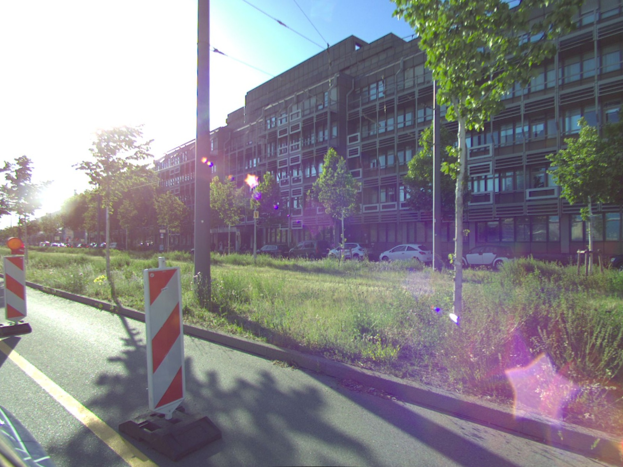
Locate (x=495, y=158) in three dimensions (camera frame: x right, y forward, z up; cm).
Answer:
(1577, 3297, 623)

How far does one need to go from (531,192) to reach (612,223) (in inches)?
297

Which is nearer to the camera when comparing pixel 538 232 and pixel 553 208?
pixel 553 208

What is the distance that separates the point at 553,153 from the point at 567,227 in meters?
5.71

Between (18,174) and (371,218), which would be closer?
(18,174)

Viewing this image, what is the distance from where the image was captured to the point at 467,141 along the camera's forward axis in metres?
4.77

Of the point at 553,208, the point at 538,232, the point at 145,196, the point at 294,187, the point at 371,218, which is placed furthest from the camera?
the point at 145,196

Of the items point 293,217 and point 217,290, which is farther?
point 293,217

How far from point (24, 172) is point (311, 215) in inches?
1259

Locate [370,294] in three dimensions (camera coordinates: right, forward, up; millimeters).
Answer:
(1470, 9564, -1449)

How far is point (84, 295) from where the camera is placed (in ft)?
33.2

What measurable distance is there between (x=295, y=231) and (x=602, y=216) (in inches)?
1279

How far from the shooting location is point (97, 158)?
12716mm

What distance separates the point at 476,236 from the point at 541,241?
538 centimetres

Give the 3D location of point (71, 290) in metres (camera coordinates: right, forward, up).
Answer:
(-6.63, 10.89, -1.54)

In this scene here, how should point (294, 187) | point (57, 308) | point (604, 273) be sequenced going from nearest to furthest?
point (57, 308) < point (604, 273) < point (294, 187)

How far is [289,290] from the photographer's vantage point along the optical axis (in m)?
10.6

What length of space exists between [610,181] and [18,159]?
26481 mm

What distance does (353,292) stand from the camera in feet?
32.3

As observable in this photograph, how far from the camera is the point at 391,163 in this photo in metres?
46.0

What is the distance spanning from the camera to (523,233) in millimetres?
32544

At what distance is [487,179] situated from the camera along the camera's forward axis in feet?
114

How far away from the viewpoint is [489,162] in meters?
33.4
